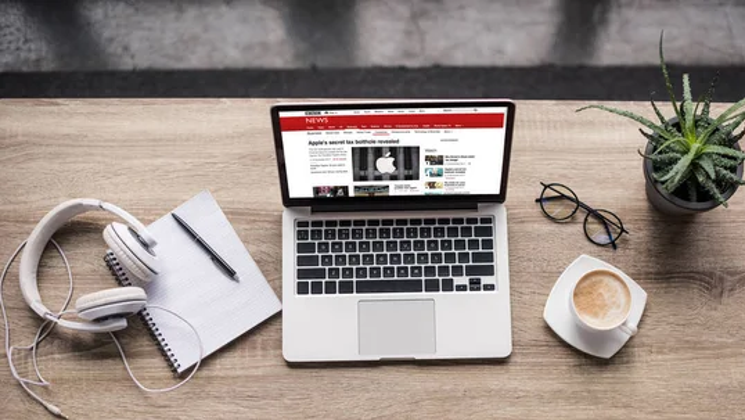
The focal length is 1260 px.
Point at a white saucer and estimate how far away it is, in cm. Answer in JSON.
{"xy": [569, 322], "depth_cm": 169.9}
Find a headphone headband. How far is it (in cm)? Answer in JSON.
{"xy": [47, 234], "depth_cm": 171.7}
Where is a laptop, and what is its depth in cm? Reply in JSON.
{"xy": [393, 230], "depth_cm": 171.9}
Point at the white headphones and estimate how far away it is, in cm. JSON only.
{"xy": [108, 298], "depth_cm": 163.5}
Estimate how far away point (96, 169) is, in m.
1.77
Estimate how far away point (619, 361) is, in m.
1.69
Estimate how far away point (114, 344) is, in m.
1.69
